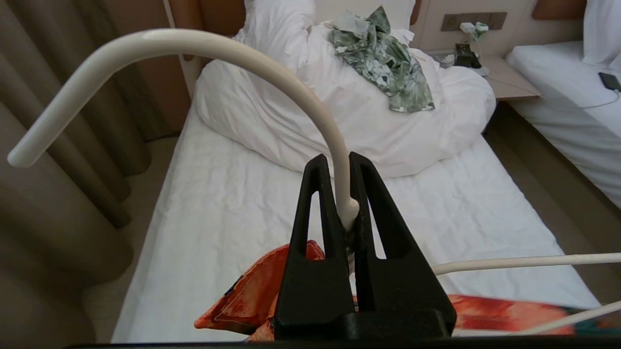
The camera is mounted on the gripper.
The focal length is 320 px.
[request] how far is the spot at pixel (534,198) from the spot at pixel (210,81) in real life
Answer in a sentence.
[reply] The straight-line distance between the spot at pixel (210,81) and the spot at pixel (534,198) is 181.6 centimeters.
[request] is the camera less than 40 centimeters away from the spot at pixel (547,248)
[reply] No.
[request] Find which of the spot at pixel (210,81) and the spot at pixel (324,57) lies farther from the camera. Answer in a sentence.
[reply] Of the spot at pixel (210,81) and the spot at pixel (324,57), the camera is farther from the spot at pixel (210,81).
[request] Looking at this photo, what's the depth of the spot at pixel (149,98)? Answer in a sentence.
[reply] The scene depth at the spot at pixel (149,98) is 181.8 centimeters.
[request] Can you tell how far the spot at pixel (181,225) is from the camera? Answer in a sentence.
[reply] The spot at pixel (181,225) appears at a camera distance of 93.8 centimeters.
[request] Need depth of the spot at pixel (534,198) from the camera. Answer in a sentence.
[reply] The spot at pixel (534,198) appears at a camera distance of 175.9 centimeters.
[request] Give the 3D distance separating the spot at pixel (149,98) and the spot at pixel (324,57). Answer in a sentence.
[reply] The distance separating the spot at pixel (149,98) and the spot at pixel (324,57) is roughly 132.6 centimeters.
